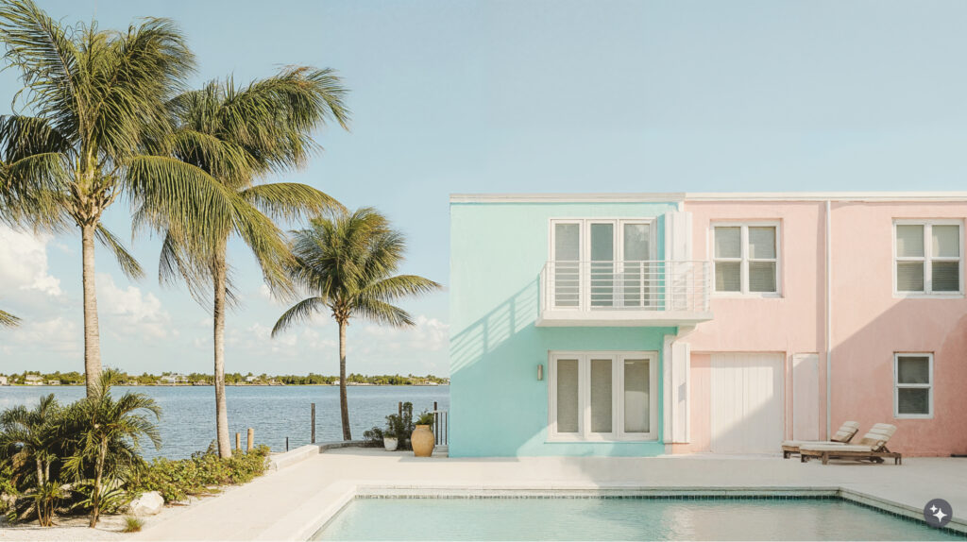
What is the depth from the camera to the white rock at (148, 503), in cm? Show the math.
Edge pixels: (128, 507), (164, 501)
Real size across the view ~ 39.0 cm
Size in pixels = sqrt((164 - 128)**2 + (507 - 501)**2) = 36 px
Focal length ~ 810 px
Distance from the camera = focal length * real size / size in pixels = 810 * 39.0 / 36 = 877.5 cm
